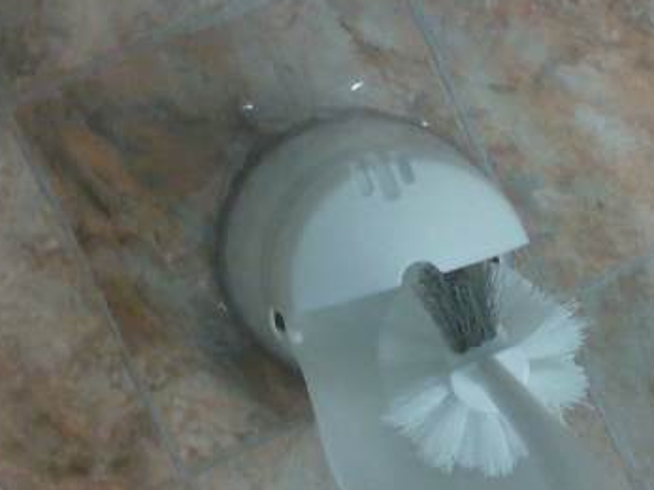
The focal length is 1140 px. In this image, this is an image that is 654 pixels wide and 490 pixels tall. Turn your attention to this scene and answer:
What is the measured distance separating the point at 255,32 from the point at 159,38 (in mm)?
46

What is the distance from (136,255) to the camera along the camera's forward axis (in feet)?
1.84

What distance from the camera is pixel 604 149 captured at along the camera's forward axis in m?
0.56

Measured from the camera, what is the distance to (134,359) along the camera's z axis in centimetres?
56.5

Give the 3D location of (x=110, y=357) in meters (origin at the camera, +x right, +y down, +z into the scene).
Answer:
(-0.104, 0.054, 0.565)

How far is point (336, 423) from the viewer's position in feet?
1.41

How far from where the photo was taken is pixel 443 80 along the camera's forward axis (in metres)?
0.56

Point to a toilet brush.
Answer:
(487, 381)

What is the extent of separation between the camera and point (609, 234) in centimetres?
55.9

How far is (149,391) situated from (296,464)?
0.08 metres

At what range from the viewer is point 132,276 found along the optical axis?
563 mm

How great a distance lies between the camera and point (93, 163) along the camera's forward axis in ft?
1.84

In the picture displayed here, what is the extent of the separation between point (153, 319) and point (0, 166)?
0.10m

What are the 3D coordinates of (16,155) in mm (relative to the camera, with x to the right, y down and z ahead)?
(-147, -43, 560)

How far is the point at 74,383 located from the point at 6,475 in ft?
0.18
